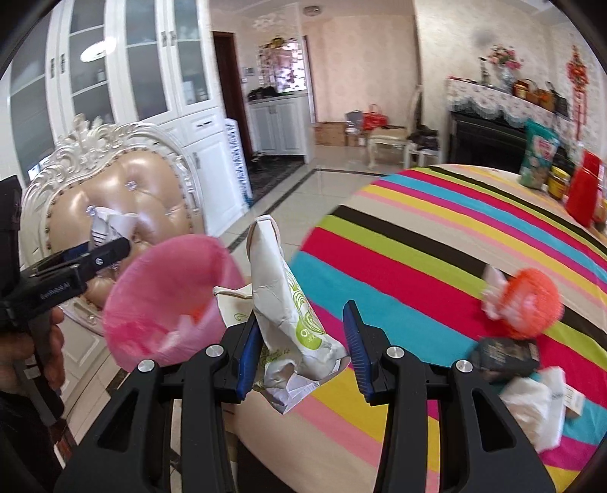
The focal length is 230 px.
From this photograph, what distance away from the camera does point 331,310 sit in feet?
0.895

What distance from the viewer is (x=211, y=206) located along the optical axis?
5.543 ft

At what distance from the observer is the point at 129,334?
11.22 inches

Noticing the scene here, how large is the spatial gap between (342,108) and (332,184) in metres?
2.104

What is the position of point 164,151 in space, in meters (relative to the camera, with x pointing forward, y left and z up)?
(0.531, 0.399, 0.280)

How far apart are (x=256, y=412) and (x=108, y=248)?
7.86 inches

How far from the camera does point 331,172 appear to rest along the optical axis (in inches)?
107.80

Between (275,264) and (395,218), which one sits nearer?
(275,264)

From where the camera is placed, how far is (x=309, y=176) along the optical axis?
2685 mm

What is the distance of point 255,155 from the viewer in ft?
10.262

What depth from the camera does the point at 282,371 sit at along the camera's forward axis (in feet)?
0.285

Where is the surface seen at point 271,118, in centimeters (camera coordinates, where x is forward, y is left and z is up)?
(281.8, 46.9, 181.1)

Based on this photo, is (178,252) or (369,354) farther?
(178,252)

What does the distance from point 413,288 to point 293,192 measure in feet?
7.220

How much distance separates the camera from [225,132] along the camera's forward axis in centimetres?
162.7

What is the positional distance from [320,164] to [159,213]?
279.7cm

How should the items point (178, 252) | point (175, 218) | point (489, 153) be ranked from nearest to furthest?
1. point (178, 252)
2. point (175, 218)
3. point (489, 153)

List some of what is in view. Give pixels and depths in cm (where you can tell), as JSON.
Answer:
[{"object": "orange mesh ball", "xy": [531, 303]}, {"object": "dark packet", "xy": [505, 357]}, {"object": "pink bin", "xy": [152, 303], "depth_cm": 37.3}, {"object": "striped cloth", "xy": [436, 235], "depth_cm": 36.0}]
